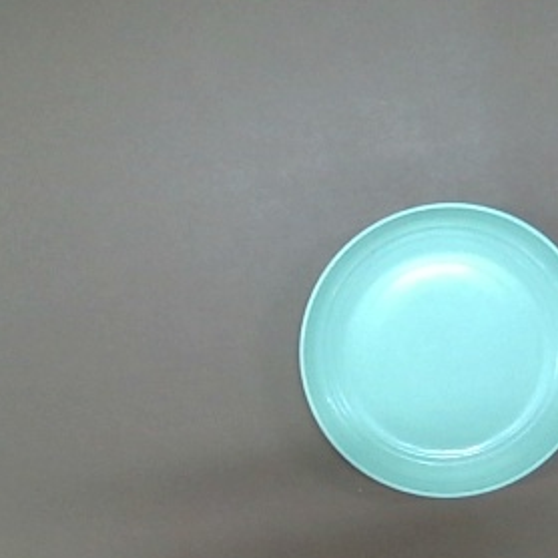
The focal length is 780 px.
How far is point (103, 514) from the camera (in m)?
0.565
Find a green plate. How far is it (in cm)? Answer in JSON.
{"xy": [450, 342], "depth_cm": 53.6}
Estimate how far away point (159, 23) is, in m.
0.526
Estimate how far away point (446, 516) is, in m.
0.556
